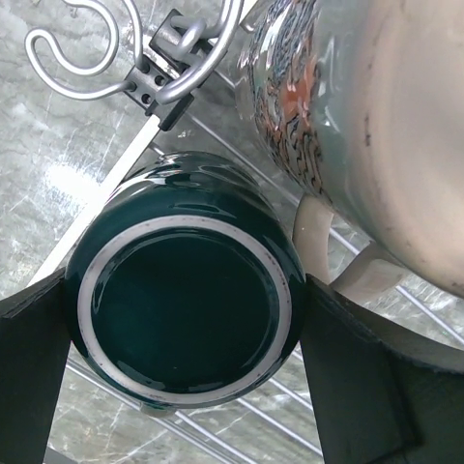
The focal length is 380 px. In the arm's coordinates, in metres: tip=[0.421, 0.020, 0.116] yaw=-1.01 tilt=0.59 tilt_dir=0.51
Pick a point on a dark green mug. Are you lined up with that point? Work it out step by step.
Dark green mug: pixel (185, 277)
Where the gripper would land: (189, 279)
Offset right in the image ≈ -0.001 m
Offset up in the image ≈ 0.015 m
Image right, in the arm's axes = (cos(yaw), sin(yaw)) = (cos(-1.01), sin(-1.01)) = (0.532, -0.847)
Image up, in the arm's axes = (-sin(yaw), cos(yaw)) = (0.847, 0.532)
Move = offset right * image right + offset up * image up = -0.001 * (0.532, -0.847) + 0.015 * (0.847, 0.532) = (0.012, 0.009) m
New position = tip + move = (0.421, 0.020) + (0.012, 0.009) = (0.433, 0.029) m
Length of the move = sqrt(0.012^2 + 0.009^2) = 0.015 m
Lined up (within 0.02 m)? 0.015 < 0.02, so yes
